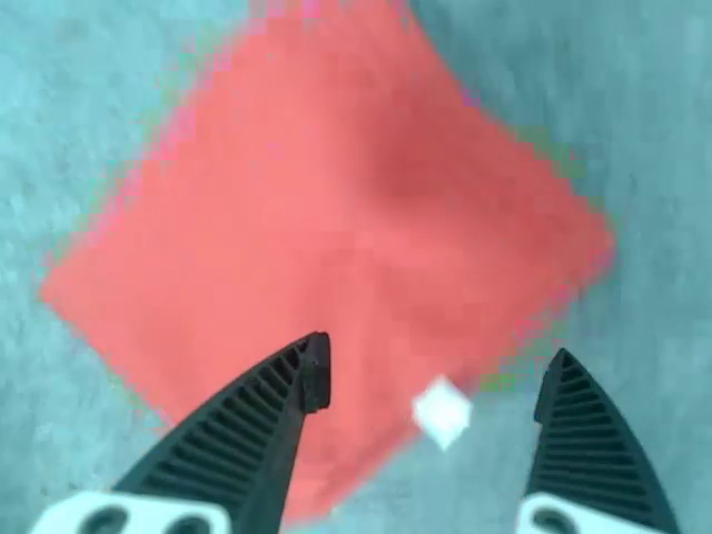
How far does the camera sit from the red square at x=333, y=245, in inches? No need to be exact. 8 inches
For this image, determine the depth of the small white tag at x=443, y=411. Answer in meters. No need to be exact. 0.20 meters
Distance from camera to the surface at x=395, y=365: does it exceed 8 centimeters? yes
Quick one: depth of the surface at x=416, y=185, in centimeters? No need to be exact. 19 centimeters
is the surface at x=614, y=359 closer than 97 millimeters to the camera no
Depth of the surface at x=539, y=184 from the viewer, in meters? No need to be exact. 0.19 meters
